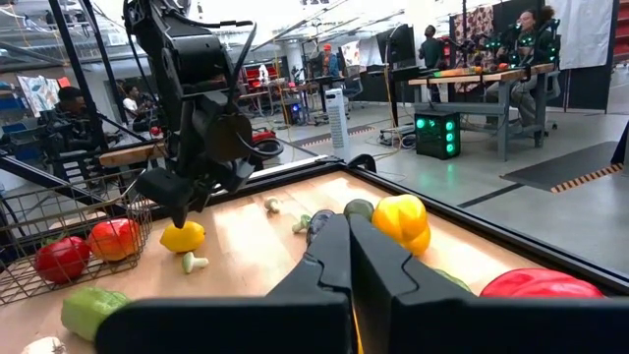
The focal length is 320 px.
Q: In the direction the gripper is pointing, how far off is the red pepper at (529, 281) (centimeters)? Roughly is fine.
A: 12 cm
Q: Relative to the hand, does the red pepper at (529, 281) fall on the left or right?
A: Right
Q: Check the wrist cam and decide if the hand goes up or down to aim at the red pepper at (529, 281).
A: Down
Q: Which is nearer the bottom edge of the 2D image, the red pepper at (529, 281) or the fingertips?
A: The red pepper at (529, 281)
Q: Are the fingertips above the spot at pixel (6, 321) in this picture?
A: Yes
